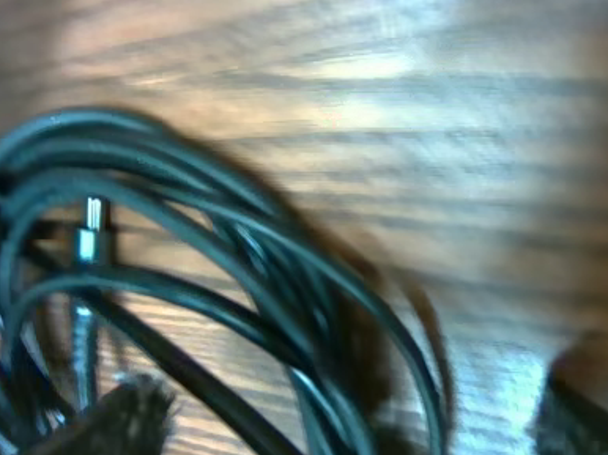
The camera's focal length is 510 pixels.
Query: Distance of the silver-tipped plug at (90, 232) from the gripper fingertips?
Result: 7.5 cm.
